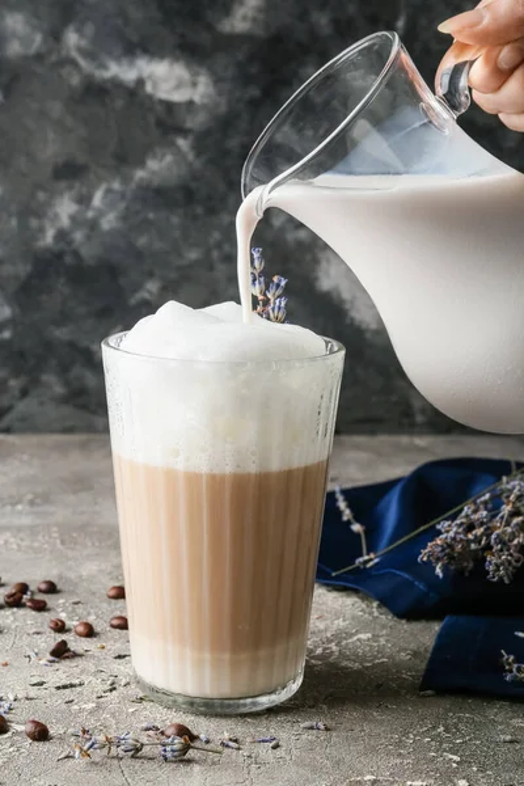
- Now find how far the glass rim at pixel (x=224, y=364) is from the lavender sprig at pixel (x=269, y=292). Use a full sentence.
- The distance of the lavender sprig at pixel (x=269, y=292) from the glass rim at pixel (x=224, y=364) is about 6.9 cm.
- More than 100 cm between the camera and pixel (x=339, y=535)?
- No
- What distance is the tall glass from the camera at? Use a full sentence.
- In this image, the depth of the tall glass is roughly 62.0 cm.
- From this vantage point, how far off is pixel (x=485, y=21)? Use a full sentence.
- From the lens, pixel (x=485, y=21) is about 62.4 cm away.
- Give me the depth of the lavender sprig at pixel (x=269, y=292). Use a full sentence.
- The distance from the camera to the lavender sprig at pixel (x=269, y=292) comes out to 66.3 cm.
